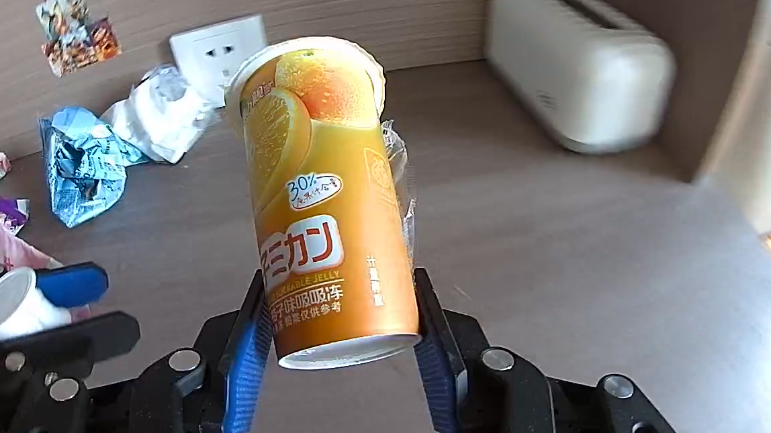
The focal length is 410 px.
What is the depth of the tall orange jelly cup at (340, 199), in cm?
10.7
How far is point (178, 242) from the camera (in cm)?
27.4
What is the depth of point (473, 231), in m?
0.254
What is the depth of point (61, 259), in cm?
27.2
